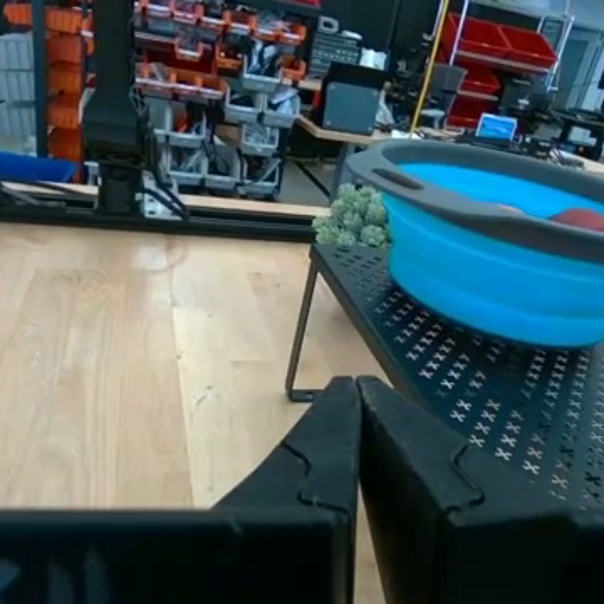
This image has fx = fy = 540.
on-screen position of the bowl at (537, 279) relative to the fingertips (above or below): above
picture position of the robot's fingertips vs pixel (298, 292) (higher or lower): lower
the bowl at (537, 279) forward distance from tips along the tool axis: 15 cm
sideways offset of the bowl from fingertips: right: 10 cm
